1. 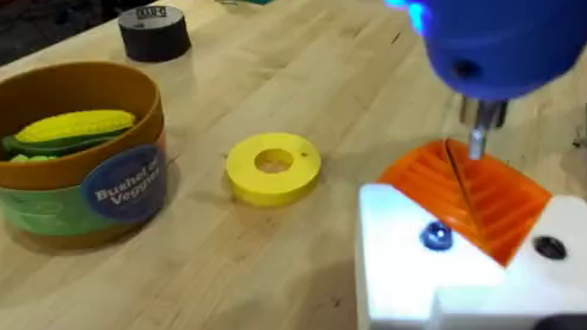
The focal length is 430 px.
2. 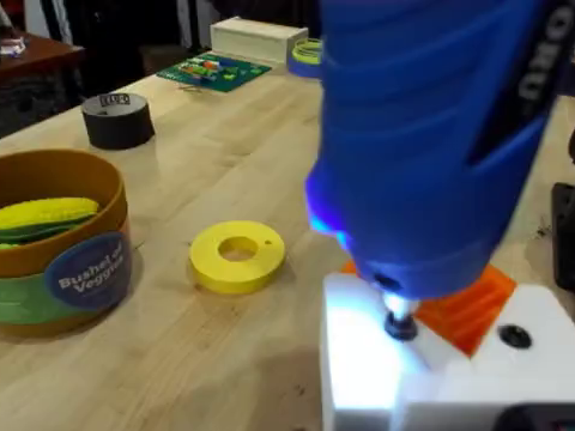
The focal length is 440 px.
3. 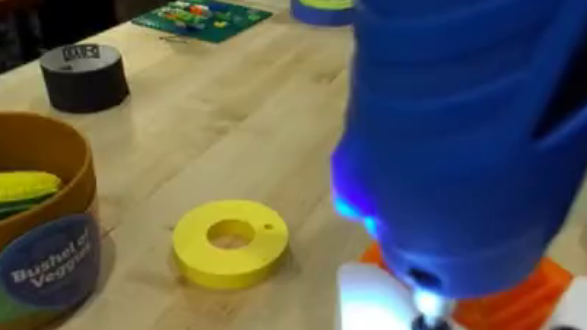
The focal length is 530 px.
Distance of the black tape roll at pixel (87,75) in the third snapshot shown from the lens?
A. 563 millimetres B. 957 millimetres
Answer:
A. 563 millimetres
